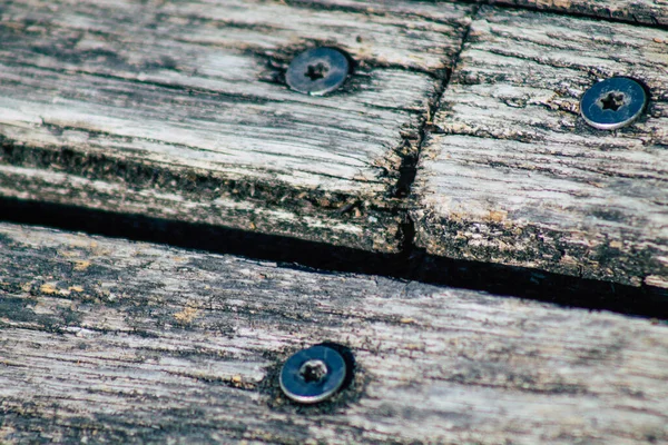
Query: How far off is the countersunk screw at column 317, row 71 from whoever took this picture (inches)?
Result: 7.0 inches
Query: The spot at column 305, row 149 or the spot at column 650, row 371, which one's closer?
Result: the spot at column 650, row 371
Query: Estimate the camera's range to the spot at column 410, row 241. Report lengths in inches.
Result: 6.3 inches
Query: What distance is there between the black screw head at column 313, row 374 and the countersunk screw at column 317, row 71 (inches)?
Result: 2.6 inches
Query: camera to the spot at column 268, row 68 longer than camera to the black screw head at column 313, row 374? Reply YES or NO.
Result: YES
